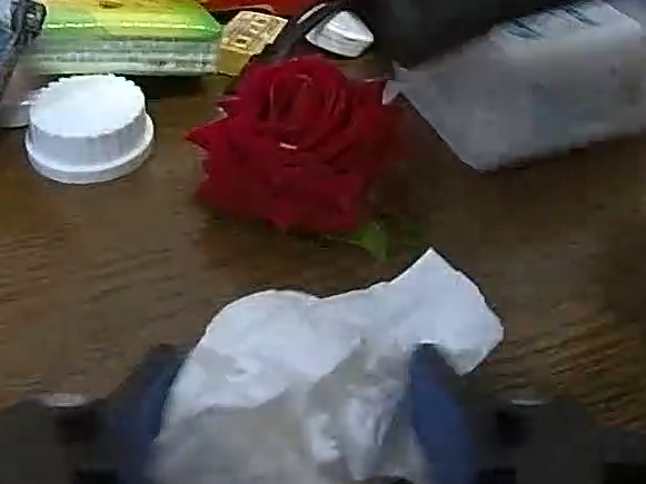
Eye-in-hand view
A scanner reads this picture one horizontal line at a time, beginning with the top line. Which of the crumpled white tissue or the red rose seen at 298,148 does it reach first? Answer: The red rose
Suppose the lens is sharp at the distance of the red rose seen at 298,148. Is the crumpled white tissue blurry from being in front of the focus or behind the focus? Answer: In front of the focus
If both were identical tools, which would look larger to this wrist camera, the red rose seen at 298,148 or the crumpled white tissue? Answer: The crumpled white tissue
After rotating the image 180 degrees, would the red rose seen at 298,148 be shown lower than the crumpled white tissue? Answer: Yes
